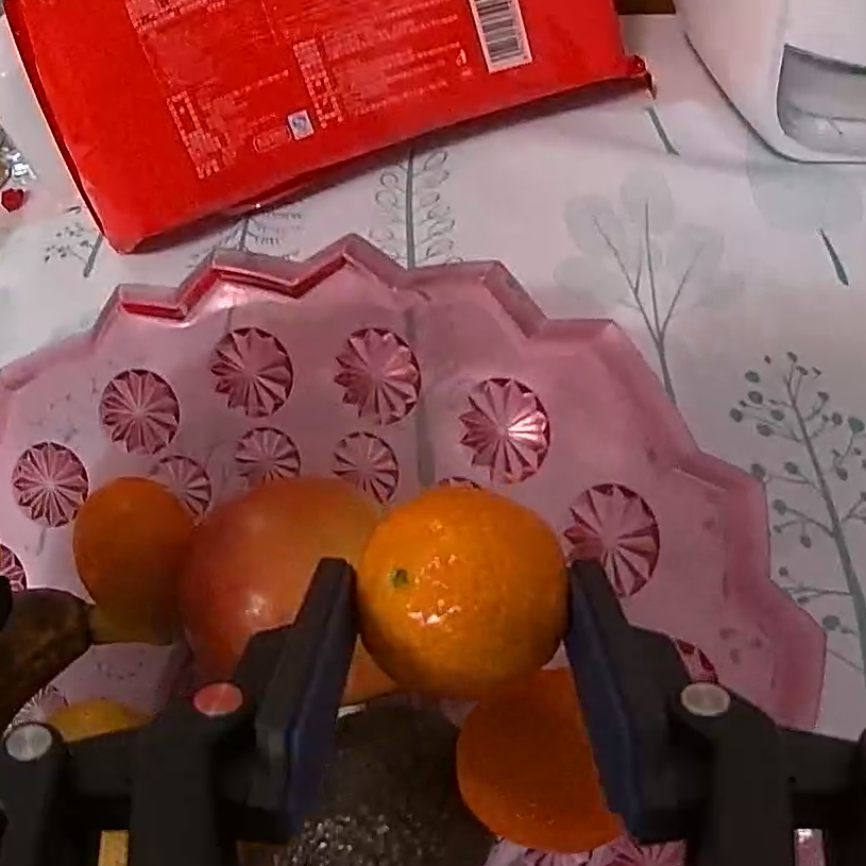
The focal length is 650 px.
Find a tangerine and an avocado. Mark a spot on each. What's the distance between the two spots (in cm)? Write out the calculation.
Tangerine: pixel (458, 578), depth: about 10.1 cm
Avocado: pixel (388, 847), depth: about 11.6 cm
Offset in the image plane: about 6.9 cm
Depth offset = 11.6 - 10.1 = 1.5 cm
Total distance = sqrt(offset in the image plane^2 + depth offset^2) = sqrt(6.9^2 + 1.5^2) = 7.1 cm
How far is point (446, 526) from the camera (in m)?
0.106
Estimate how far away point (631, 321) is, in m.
0.242
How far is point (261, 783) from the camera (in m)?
0.065
